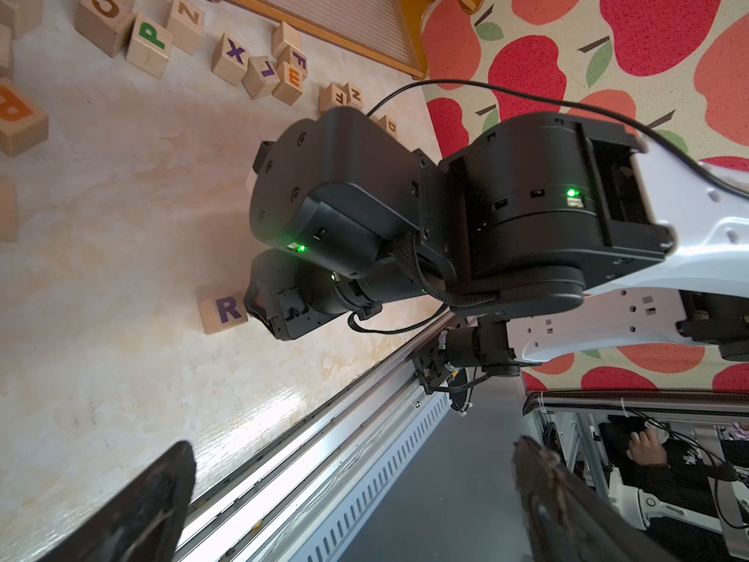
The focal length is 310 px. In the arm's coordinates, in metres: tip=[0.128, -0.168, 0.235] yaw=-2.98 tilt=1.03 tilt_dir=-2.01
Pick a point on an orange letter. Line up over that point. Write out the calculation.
Orange letter: pixel (0, 98)
Spot straight below the gripper: (153, 411)
Offset right in the picture ≈ -0.126 m
Offset up in the picture ≈ 0.184 m
Picture right, in the arm's axes = (cos(yaw), sin(yaw)) = (cos(-2.98), sin(-2.98)) = (-0.987, -0.161)
Picture up, in the arm's axes = (-sin(yaw), cos(yaw)) = (0.161, -0.987)
Move = offset right × picture right + offset up × picture up = -0.126 × (-0.987, -0.161) + 0.184 × (0.161, -0.987) = (0.154, -0.161) m
New position = tip + move = (0.128, -0.168) + (0.154, -0.161) = (0.282, -0.329) m
Length of the move = √(0.154² + (-0.161)²) = 0.223 m
Already lined up (within 0.02 m)? 0.223 ≥ 0.02, so no
